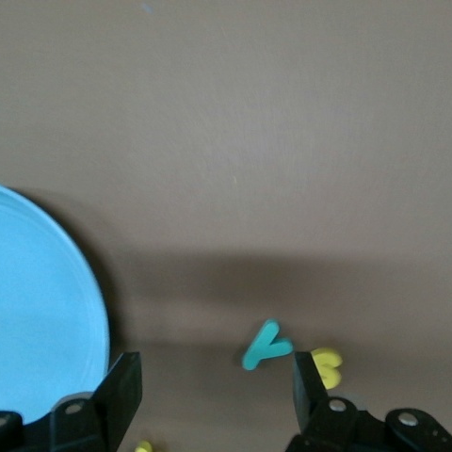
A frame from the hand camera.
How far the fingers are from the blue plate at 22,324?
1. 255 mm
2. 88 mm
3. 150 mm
3
